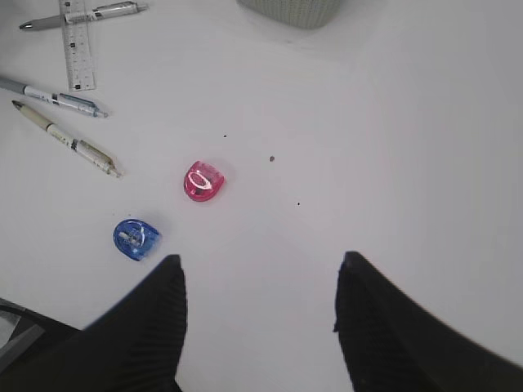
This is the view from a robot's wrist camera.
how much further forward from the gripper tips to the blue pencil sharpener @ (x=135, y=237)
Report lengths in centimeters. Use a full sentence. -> The gripper's remaining advance to be level with the blue pencil sharpener @ (x=135, y=237) is 25.1 cm.
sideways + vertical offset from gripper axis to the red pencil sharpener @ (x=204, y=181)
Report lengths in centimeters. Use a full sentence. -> The in-plane displacement from the gripper axis to the red pencil sharpener @ (x=204, y=181) amounts to 5.3 cm left and 10.2 cm down.
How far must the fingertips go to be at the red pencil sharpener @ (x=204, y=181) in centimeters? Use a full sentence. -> The straight-line distance between the gripper tips and the red pencil sharpener @ (x=204, y=181) is 30.6 cm.
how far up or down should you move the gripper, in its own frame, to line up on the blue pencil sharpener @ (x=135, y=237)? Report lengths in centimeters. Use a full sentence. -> The up/down offset of the blue pencil sharpener @ (x=135, y=237) from the tool axis, in the end effector's frame, is 14.8 cm down.
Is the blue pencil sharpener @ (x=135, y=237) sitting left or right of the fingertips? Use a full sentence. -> With the gripper as reference, the blue pencil sharpener @ (x=135, y=237) sits to the left.
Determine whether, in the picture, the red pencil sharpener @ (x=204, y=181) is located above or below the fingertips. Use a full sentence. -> In the picture, the red pencil sharpener @ (x=204, y=181) is above the fingertips.
